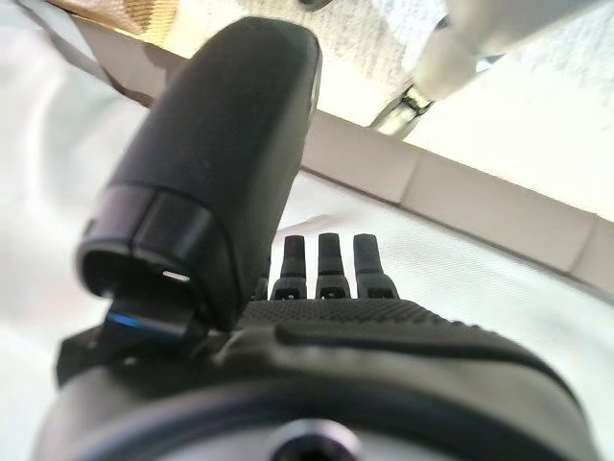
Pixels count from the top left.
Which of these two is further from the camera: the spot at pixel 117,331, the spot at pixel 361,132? The spot at pixel 361,132.
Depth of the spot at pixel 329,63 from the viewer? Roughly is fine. 90 centimetres.
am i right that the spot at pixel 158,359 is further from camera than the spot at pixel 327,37 No.
